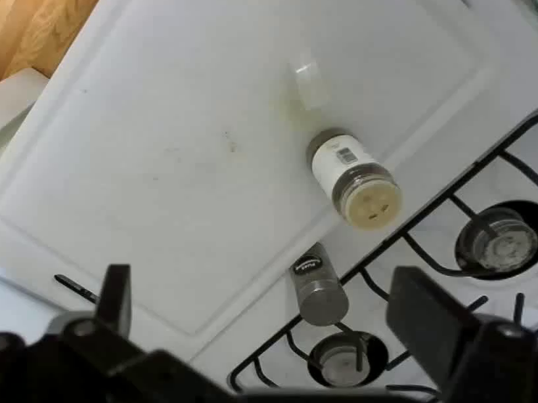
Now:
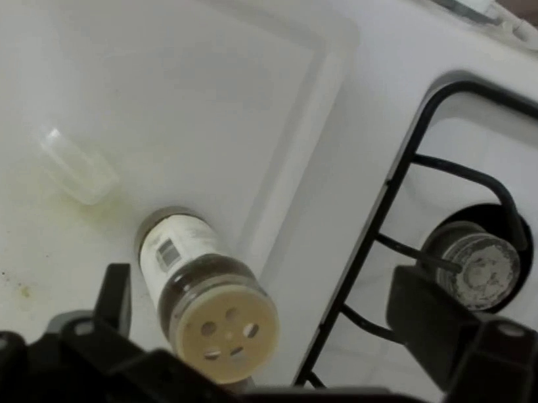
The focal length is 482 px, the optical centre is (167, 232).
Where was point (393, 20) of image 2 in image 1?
[535, 55]
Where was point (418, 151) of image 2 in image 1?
[507, 149]
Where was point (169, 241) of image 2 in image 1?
[347, 149]
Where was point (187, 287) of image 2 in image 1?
[357, 177]
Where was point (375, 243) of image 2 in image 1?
[448, 200]
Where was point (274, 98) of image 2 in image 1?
[436, 84]
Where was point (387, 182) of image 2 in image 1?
[475, 163]
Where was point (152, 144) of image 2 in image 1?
[350, 86]
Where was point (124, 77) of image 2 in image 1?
[354, 39]
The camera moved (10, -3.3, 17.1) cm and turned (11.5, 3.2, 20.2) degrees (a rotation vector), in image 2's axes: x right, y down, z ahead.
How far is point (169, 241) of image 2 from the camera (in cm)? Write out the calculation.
In image 1: (347, 149)
Lens distortion: small
With the camera's turn undone = (347, 149) rotated by (-11.5, -3.2, -20.2) degrees = (292, 195)
Parallax in x = 292 - 169 = 123 px
Pixels from centre = 292 - 167 = 125 px
Depth = (focal length · move right - pixels from centre · move ahead) / parallax = (482 · 10 - 125 · 17.1) / 123 = (4820 - 2137.5) / 123 = 2682.5 / 123 = 21.8 cm
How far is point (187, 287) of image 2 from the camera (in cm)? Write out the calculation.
In image 1: (357, 177)
Lens distortion: small
With the camera's turn undone = (357, 177) rotated by (-11.5, -3.2, -20.2) degrees = (312, 217)
Parallax in x = 312 - 187 = 125 px
Pixels from centre = 312 - 167 = 145 px
Depth = (focal length · move right - pixels from centre · move ahead) / parallax = (482 · 10 - 145 · 17.1) / 125 = (4820 - 2479.5) / 125 = 2340.5 / 125 = 18.7 cm
